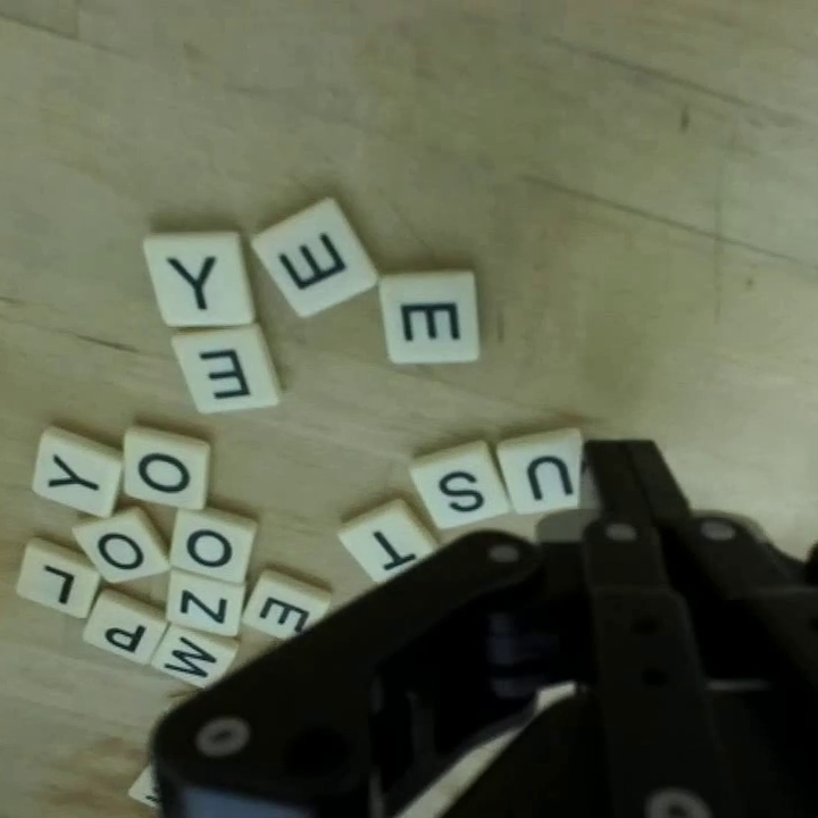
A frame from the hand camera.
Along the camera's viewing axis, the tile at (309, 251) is 6 in out.
